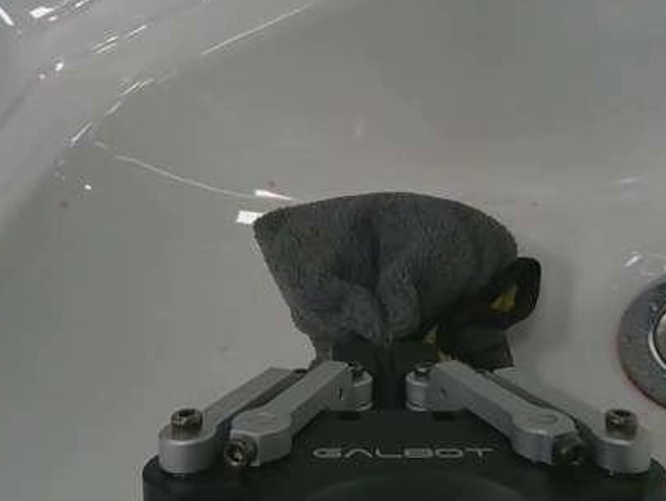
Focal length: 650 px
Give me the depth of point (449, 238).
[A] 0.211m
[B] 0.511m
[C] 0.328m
[A] 0.211m
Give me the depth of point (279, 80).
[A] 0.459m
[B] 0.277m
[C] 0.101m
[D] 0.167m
[B] 0.277m
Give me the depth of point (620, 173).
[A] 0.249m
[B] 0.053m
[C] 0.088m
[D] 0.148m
[A] 0.249m
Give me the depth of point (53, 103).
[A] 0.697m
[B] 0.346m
[B] 0.346m
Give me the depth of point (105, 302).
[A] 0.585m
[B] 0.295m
[B] 0.295m
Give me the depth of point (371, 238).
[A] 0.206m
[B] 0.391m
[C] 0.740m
[A] 0.206m
